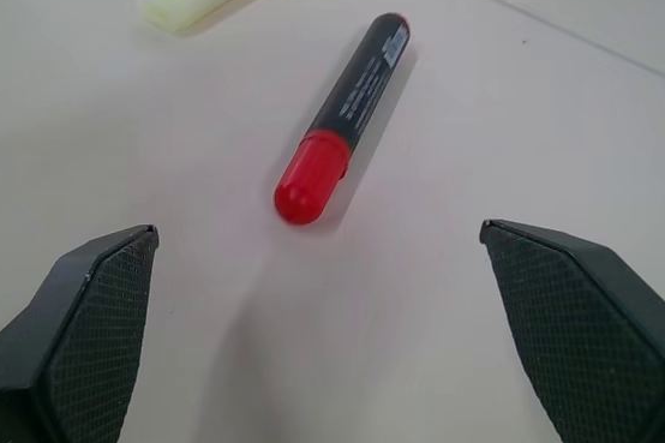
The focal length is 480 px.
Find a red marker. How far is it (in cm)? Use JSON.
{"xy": [317, 168], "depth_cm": 15.2}
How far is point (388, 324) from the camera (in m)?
0.134
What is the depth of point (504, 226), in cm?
9.6
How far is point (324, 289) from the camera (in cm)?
14.1
